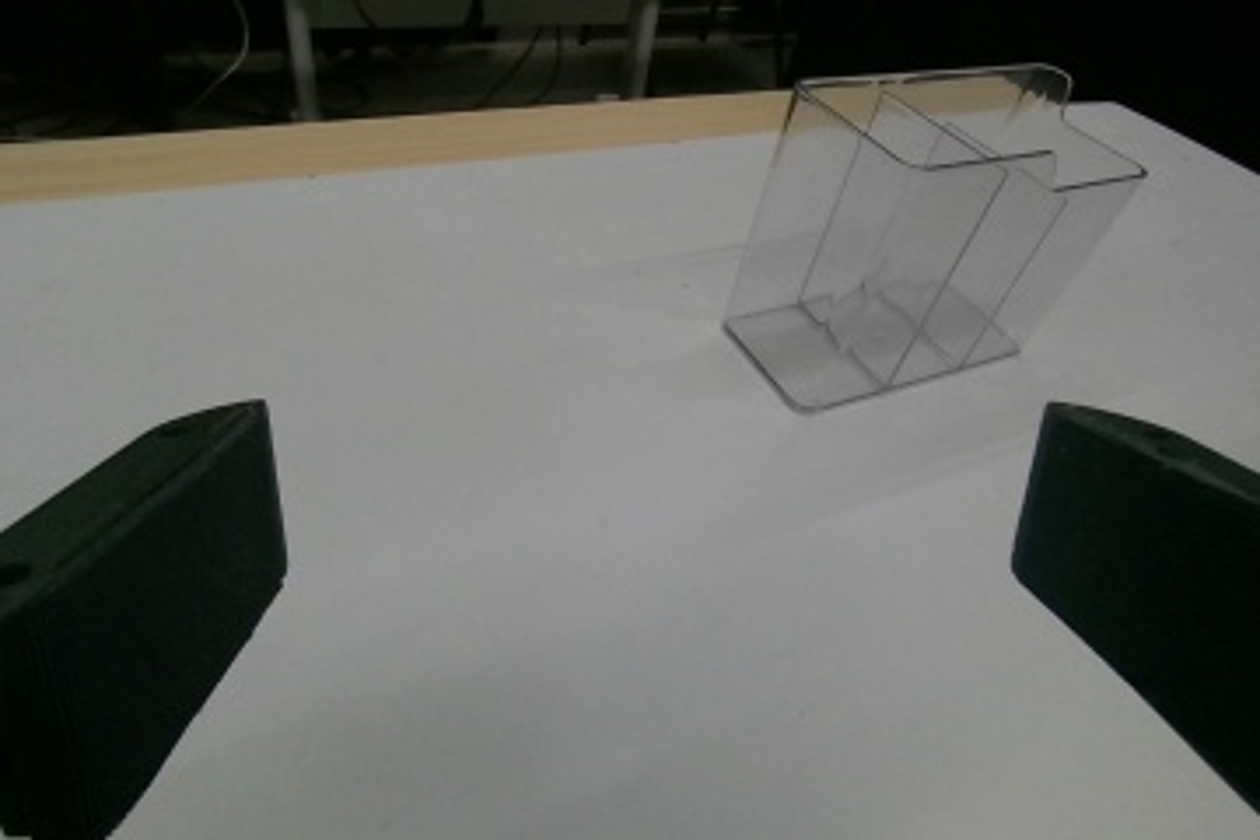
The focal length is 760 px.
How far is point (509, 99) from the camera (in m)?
1.841
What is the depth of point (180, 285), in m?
0.295
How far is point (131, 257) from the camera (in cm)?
30.2
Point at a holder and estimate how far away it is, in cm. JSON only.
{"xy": [939, 204], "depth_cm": 23.0}
